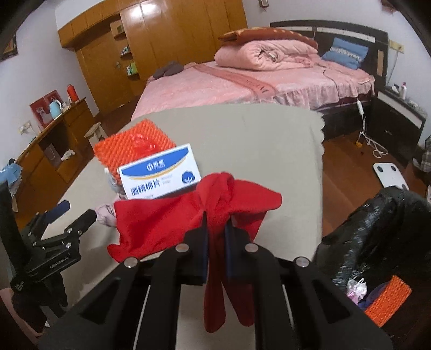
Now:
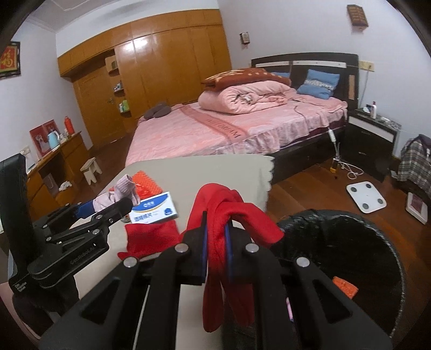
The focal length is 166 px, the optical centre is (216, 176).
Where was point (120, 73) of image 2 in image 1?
[127, 37]
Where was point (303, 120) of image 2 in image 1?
[333, 85]
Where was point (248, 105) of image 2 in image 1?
[273, 62]
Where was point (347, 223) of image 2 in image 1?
[421, 210]
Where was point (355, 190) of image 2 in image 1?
[382, 170]
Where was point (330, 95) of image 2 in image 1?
[358, 66]
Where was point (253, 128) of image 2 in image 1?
[282, 85]
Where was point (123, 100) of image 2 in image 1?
[130, 63]
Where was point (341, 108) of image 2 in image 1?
[369, 82]
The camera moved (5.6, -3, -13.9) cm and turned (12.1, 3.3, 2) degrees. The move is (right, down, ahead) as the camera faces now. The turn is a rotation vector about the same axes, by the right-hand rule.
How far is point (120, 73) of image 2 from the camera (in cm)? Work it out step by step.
Same point in image 1: (127, 37)
Lens distortion: too large to triangulate
Estimated depth ≈ 232.1 cm
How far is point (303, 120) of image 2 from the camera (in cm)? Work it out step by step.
Same point in image 1: (333, 85)
Lens distortion: too large to triangulate
Estimated depth ≈ 100.6 cm
